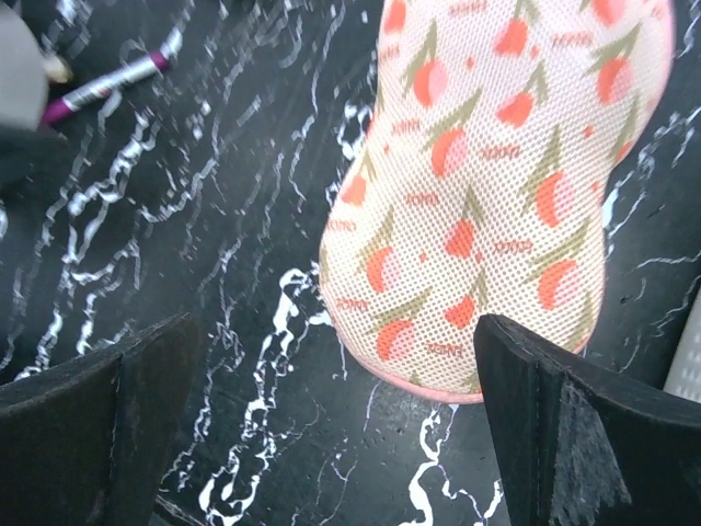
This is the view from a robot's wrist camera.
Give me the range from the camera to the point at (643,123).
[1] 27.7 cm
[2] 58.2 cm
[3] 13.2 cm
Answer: 1
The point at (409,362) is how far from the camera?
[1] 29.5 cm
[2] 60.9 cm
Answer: 1
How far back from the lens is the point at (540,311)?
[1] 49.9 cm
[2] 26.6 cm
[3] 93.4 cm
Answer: 2
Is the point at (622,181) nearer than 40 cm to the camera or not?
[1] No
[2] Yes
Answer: 2
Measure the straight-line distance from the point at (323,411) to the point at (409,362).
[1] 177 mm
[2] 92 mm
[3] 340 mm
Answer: 2
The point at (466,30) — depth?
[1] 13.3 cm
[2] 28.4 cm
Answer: 2
